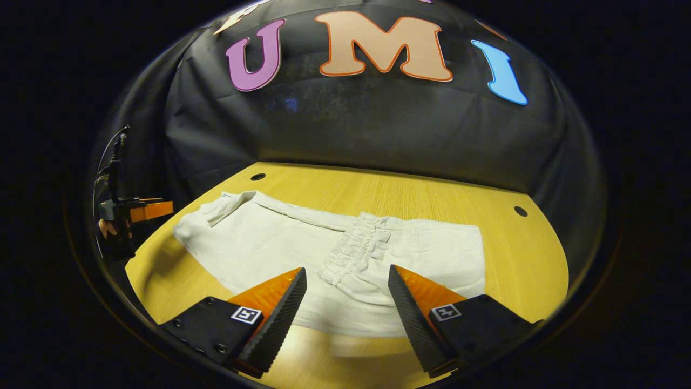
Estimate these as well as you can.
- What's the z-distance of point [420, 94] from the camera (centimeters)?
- 34.5 cm
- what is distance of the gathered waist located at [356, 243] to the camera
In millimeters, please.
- 240 mm
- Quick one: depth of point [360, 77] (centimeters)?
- 34.7 cm
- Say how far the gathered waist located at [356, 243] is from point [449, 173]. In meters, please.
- 0.423 m
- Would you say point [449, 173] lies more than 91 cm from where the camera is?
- no
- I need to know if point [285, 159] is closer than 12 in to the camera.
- no
